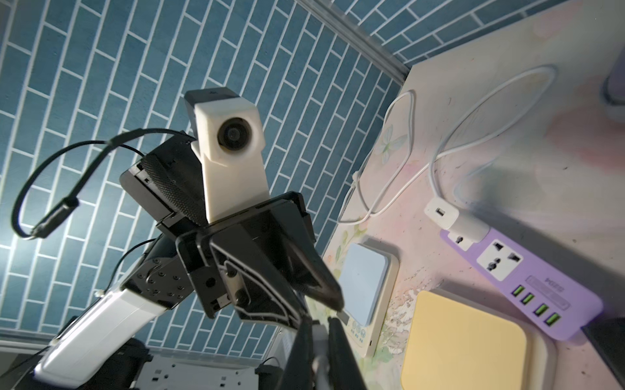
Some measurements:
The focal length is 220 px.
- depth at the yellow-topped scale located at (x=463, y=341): 25 cm
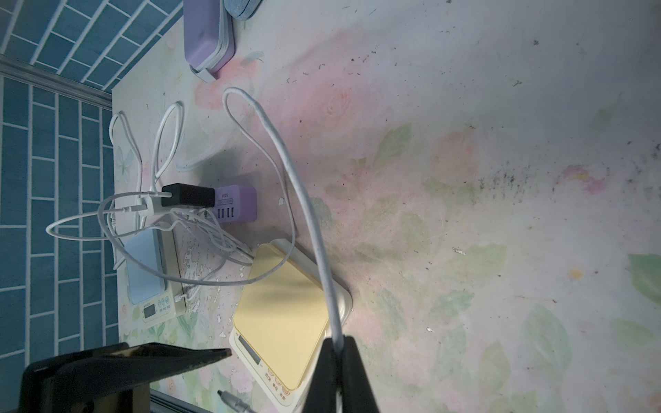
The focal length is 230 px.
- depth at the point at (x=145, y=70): 57 cm
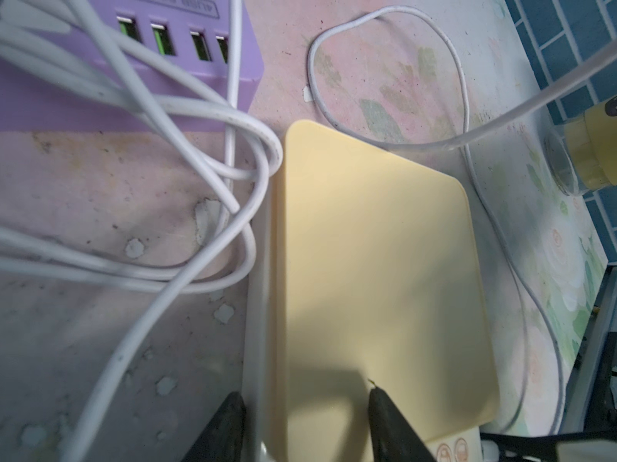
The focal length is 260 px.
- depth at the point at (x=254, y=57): 10 cm
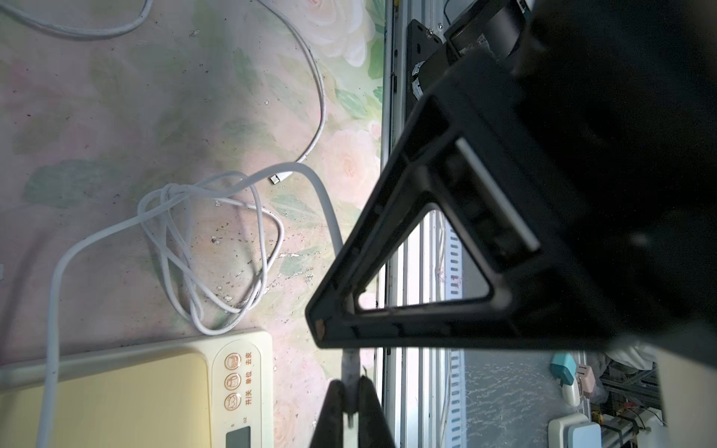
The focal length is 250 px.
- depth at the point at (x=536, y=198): 6 cm
